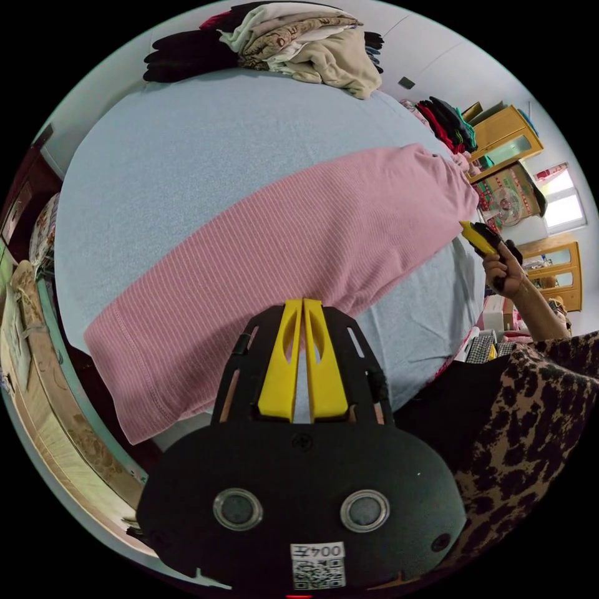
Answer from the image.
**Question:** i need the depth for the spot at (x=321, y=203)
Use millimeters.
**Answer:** 196 mm

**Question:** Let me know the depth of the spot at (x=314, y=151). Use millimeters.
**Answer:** 213 mm

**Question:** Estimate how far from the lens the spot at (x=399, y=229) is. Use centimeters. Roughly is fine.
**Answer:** 23 cm

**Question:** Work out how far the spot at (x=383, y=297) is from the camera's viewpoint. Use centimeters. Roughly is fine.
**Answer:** 22 cm

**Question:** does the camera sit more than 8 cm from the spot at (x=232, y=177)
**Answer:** Yes

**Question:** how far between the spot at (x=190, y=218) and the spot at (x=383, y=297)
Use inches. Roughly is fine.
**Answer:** 10 in

